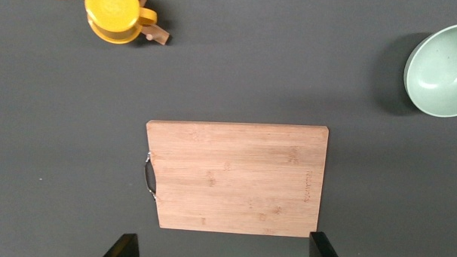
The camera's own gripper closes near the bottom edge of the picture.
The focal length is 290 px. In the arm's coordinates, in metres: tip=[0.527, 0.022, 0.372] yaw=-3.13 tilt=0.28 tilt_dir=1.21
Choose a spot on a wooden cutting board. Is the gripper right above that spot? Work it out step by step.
Wooden cutting board: at (230, 177)
Going straight down, the gripper lands at: (258, 103)
Offset right in the picture ≈ -0.054 m
Offset up in the picture ≈ -0.141 m
Picture right, in the arm's axes = (cos(yaw), sin(yaw)) = (cos(-3.13), sin(-3.13)) = (-1.000, -0.012)
Picture up, in the arm's axes = (-sin(yaw), cos(yaw)) = (0.012, -1.000)
Move = offset right × picture right + offset up × picture up = -0.054 × (-1.000, -0.012) + (-0.141) × (0.012, -1.000) = (0.052, 0.142) m
Goal = tip + move = (0.527, 0.022) + (0.052, 0.142) = (0.579, 0.164) m
Distance to move = √(0.052² + 0.142²) = 0.151 m
Lined up (within 0.02 m)? 0.151 ≥ 0.02, so no
